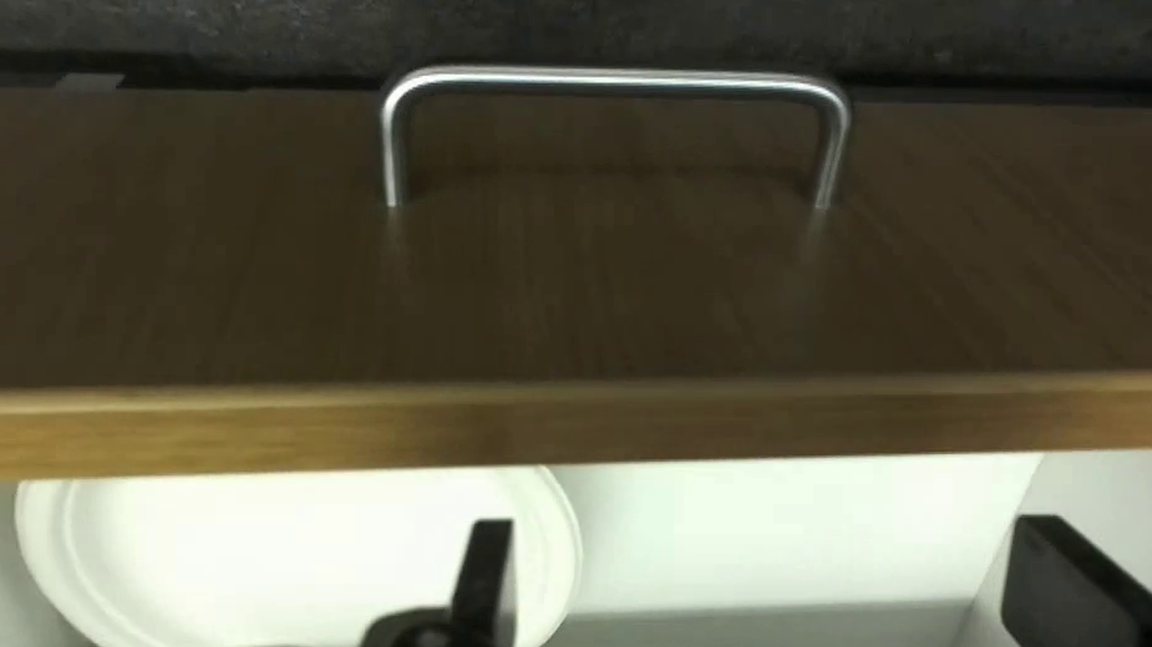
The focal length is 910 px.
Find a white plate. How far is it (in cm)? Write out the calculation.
Location: (277, 559)
Edges: (39, 584), (576, 568)
Apparent size = √((576 - 39)² + (584 - 568)²) = 537 px
Physical size ≈ 18.0 cm
Distance = focal length × physical size / apparent size = 910 × 18.0 / 537 = 30.5 cm
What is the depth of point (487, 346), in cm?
16.7
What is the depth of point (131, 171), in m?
0.216
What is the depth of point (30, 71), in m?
0.861
